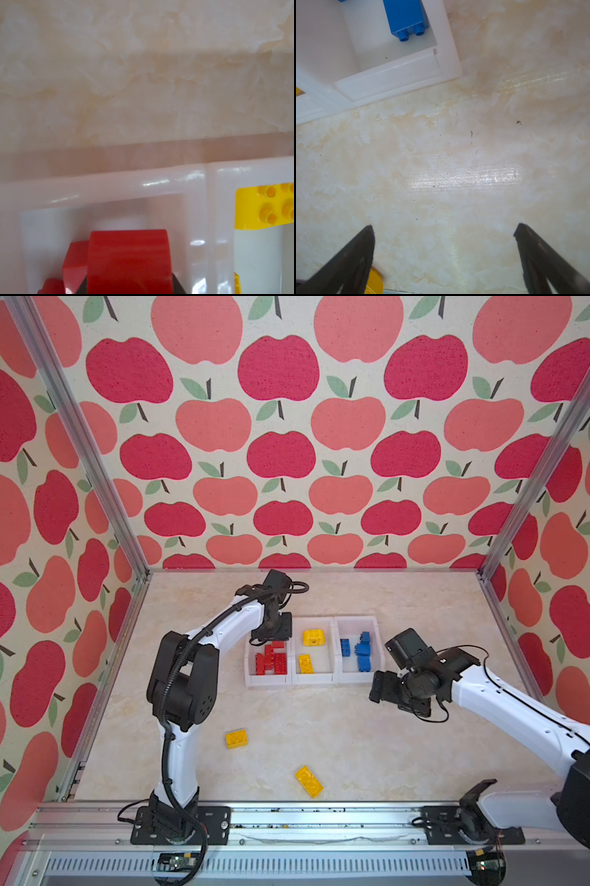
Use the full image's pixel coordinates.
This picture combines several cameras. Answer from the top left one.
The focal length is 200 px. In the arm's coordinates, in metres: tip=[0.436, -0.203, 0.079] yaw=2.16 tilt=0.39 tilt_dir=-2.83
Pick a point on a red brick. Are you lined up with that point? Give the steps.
Red brick: pixel (129, 256)
Where the gripper would land: (129, 283)
Gap right in the picture ≈ -0.002 m
Gap up in the picture ≈ 0.022 m
Picture right, in the arm's axes = (cos(yaw), sin(yaw)) = (cos(2.16), sin(2.16)) = (-0.556, 0.831)
Picture up, in the arm's axes = (-sin(yaw), cos(yaw)) = (-0.831, -0.556)
Move = gap right × picture right + gap up × picture up = -0.002 × (-0.556, 0.831) + 0.022 × (-0.831, -0.556) = (-0.017, -0.014) m
Goal = tip + move = (0.436, -0.203) + (-0.017, -0.014) = (0.419, -0.217) m
Distance to move = √((-0.017)² + (-0.014)²) = 0.022 m
Lined up (within 0.02 m)? 0.022 ≥ 0.02, so no
